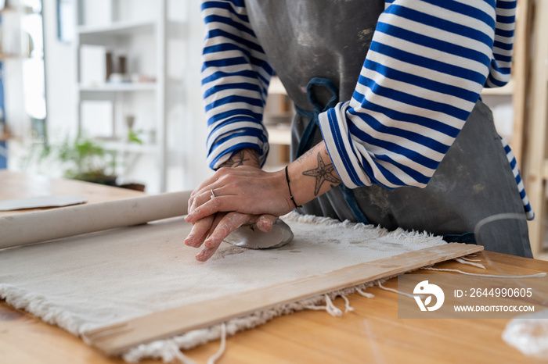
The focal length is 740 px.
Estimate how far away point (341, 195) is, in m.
1.183
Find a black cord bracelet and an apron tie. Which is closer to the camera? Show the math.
Black cord bracelet: at (290, 190), depth: about 102.4 cm
Apron tie: at (311, 130), depth: about 118.7 cm
Compare the depths: 102.4 < 118.7
Closer: black cord bracelet
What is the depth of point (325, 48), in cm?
111.9
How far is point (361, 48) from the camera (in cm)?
109.2
